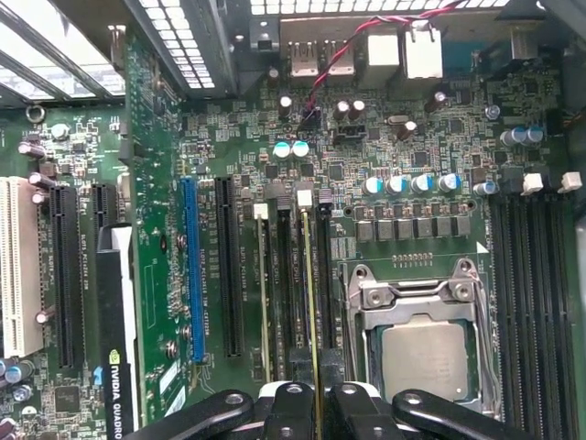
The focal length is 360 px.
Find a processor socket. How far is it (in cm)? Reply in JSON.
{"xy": [423, 358], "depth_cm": 18.3}
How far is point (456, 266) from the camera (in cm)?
19.2
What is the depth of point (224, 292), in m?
0.182
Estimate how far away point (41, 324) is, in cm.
18.0
